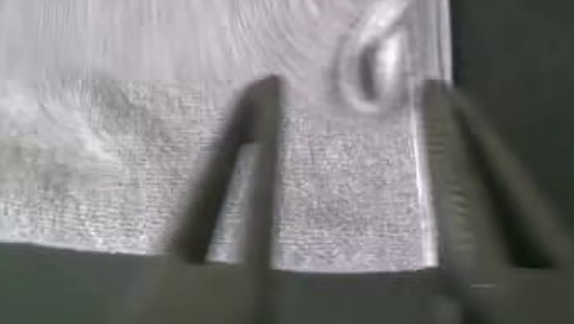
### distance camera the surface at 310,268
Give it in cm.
20.7 cm

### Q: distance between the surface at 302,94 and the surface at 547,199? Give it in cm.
9.4 cm

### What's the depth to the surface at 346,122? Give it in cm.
19.0 cm

